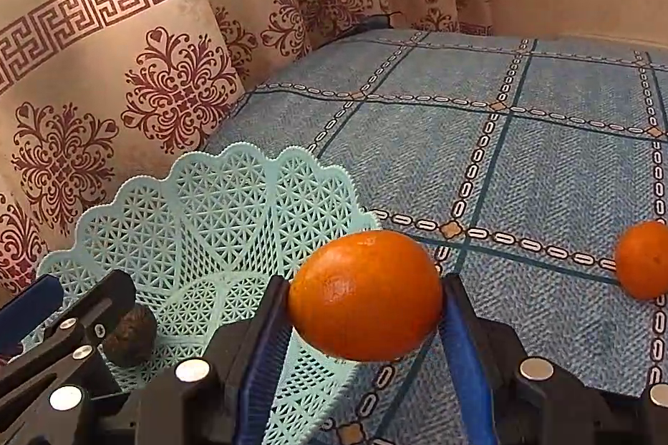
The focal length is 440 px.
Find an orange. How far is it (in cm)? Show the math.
Pixel: (366, 297)
Edges: (288, 295), (442, 295)
Apparent size = 442 - 288 = 154 px
Real size: about 3.7 cm
Depth = focal length * real size / apparent size = 440 * 3.7 / 154 = 10.6 cm
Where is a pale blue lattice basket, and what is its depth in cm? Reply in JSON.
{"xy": [203, 236], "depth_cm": 27.2}
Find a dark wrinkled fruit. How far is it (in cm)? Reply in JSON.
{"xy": [127, 345], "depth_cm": 20.1}
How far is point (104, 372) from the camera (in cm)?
10.5
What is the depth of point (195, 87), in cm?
39.4
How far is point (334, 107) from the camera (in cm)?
38.2
